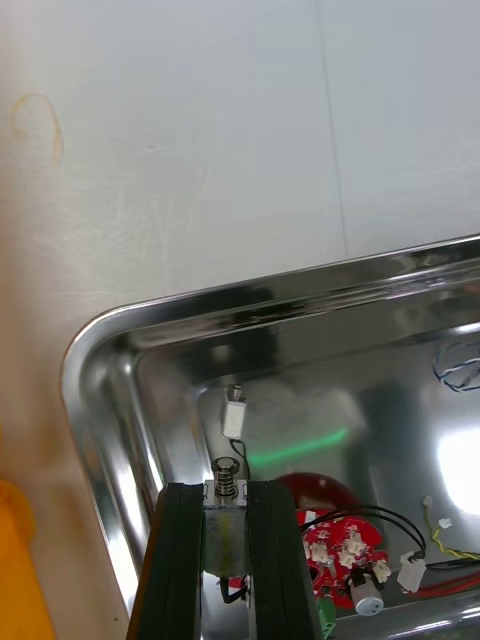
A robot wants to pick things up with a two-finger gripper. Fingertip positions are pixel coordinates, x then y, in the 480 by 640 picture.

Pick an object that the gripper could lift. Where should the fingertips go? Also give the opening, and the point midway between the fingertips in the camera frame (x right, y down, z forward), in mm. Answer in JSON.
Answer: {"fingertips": [[203, 401], [263, 412]], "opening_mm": 34, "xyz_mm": [2, 53, 216]}

